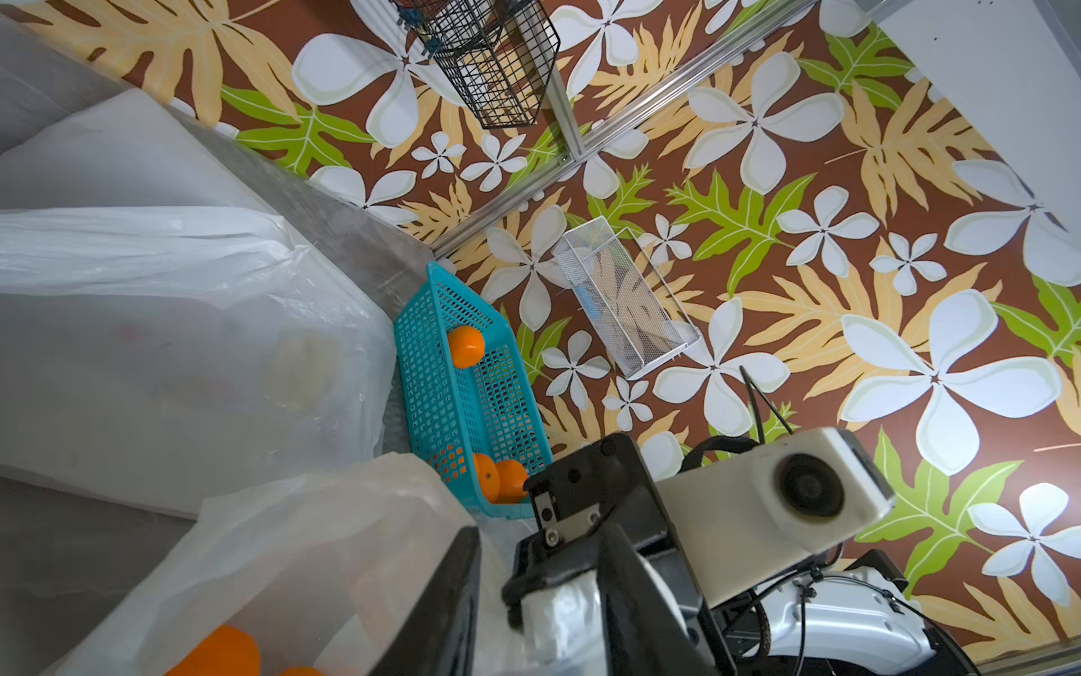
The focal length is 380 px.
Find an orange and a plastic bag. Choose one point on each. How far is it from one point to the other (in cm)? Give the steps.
Orange: at (467, 339), depth ≈ 66.1 cm
Plastic bag: at (197, 353), depth ≈ 31.3 cm
Difference across the image ≈ 16.0 cm
Depth difference = 66.1 - 31.3 = 34.8 cm
Straight-line distance = √(difference across the image² + depth difference²) = √(16.0² + 34.8²) = 38.3 cm
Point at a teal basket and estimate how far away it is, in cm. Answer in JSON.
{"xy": [445, 404], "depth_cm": 46.8}
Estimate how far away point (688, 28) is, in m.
0.677
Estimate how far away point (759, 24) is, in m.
0.731
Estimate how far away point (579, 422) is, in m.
0.776
